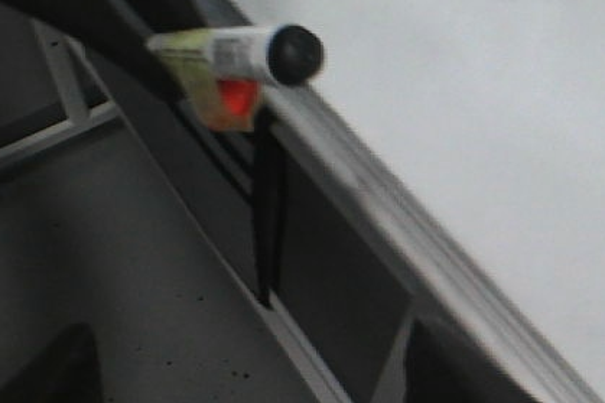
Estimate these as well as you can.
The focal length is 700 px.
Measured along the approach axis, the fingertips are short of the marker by 4.4 inches.
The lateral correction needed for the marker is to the left.
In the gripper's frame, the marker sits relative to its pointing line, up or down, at 1.1 inches up.
